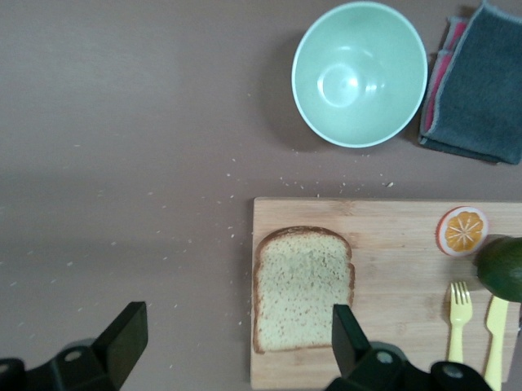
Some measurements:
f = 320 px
Query: In a per-half count of items, which half's total, left or right, does the blue bowl @ column 360, row 68 add to?
Result: right
Query: Pushing the wooden cutting board @ column 404, row 274 leftward: does that bring it nearer the image centre?
Result: yes
